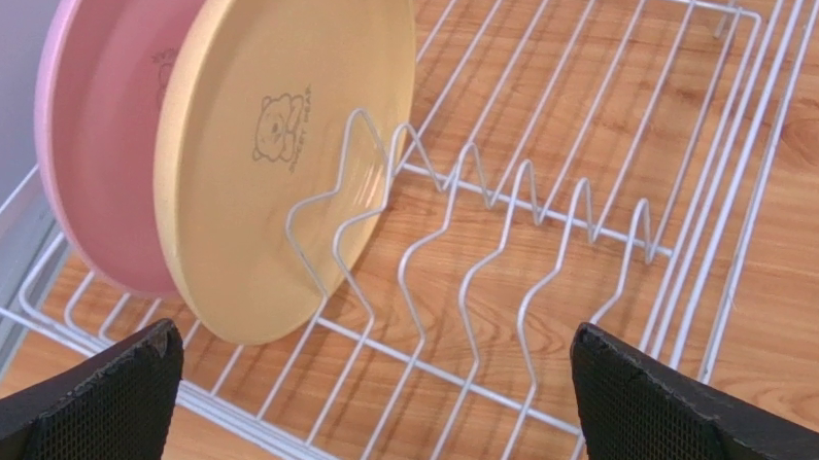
Query: To keep a napkin apart from the tan plate at 283,127, which side of the photo, left or right, should it be placed on?
1: left
2: right
Result: 2
Query: If the hand sits mid-frame, which side of it, right or left, has less room to spare because of the tan plate at 283,127?
1: right
2: left
Result: 2
